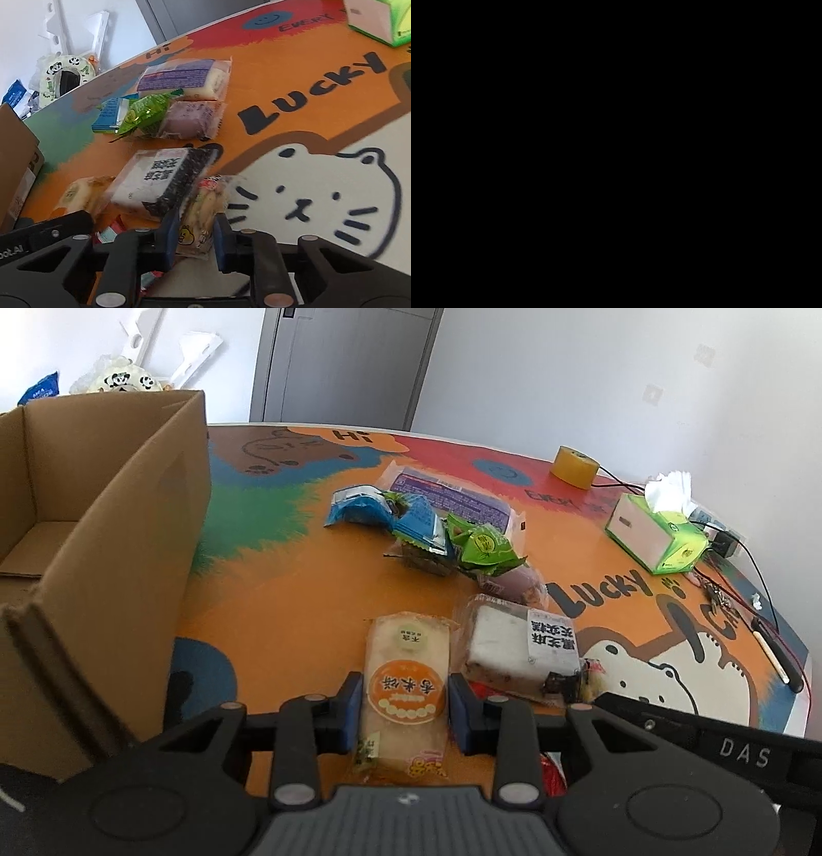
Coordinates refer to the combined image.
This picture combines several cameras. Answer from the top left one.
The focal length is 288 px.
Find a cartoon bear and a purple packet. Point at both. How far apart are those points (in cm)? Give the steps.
Cartoon bear: pixel (202, 215), depth ≈ 14.0 cm
Purple packet: pixel (191, 121), depth ≈ 24.3 cm
Gap across the image ≈ 5.7 cm
Depth gap = 24.3 - 14.0 = 10.3 cm
Distance = sqrt(gap across the image^2 + depth gap^2) = sqrt(5.7^2 + 10.3^2) = 11.8 cm
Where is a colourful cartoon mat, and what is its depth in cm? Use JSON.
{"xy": [322, 172], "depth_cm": 17.7}
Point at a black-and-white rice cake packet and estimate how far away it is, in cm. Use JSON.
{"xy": [160, 180], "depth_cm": 16.6}
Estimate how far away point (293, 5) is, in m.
0.48
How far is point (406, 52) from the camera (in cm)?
23.6
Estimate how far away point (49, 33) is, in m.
1.62
